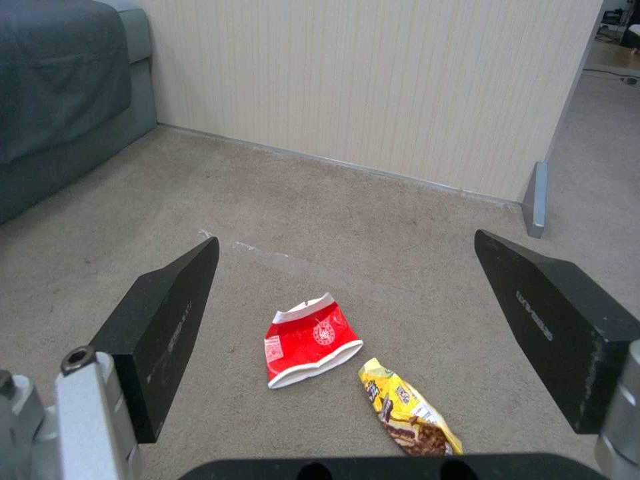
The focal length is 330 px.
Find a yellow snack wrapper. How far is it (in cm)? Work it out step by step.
Position in the image: (414, 424)
Edge pixels: (389, 433), (423, 398)
Span in the image = √((423 − 389)² + (433 − 398)²) = 49 px
True span ≈ 6.9 cm
Depth = focal length × true span ÷ span in the image = 330 × 6.9 ÷ 49 = 46.5 cm
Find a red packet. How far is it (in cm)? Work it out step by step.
Position in the image: (310, 339)
Edge pixels: (265, 354), (348, 324)
Span in the image = √((348 − 265)² + (354 − 324)²) = 88 px
True span ≈ 15.3 cm
Depth = focal length × true span ÷ span in the image = 330 × 15.3 ÷ 88 = 57.4 cm
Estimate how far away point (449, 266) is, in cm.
77.0
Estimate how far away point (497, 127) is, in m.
0.932
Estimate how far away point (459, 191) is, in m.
1.033
